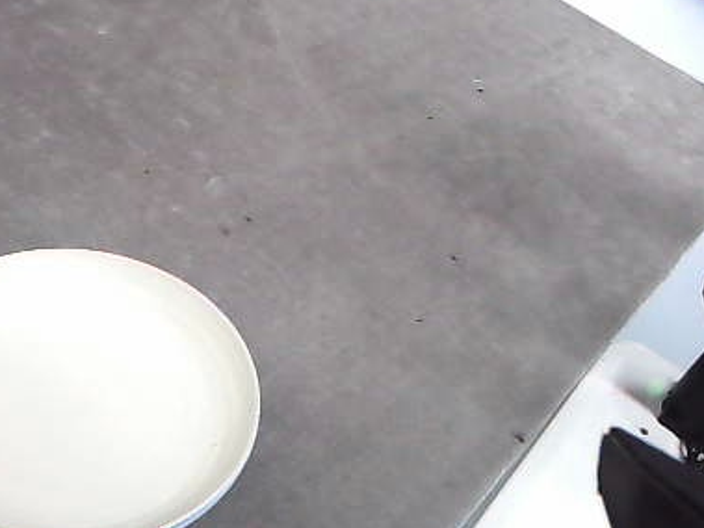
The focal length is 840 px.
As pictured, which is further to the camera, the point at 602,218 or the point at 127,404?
the point at 602,218

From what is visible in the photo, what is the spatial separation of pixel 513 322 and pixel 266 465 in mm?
237

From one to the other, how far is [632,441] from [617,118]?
83.6cm

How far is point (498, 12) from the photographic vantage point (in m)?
0.994

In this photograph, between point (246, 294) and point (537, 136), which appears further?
point (537, 136)

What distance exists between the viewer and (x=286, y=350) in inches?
21.95

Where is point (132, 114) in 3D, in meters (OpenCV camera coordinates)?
(-0.179, -0.123, 0.678)

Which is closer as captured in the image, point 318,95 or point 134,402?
point 134,402

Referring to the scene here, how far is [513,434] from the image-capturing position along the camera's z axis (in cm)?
56.6

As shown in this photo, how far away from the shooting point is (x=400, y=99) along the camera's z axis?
81.0 centimetres

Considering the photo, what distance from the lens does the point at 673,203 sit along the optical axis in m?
0.819

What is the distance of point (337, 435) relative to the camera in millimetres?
523

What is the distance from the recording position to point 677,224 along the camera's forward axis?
2.609ft

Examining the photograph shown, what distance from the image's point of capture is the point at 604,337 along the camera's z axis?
660mm

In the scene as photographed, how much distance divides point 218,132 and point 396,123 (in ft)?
0.577

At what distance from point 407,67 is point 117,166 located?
0.345m

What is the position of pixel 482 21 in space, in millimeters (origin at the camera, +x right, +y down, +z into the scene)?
(147, -275, 968)
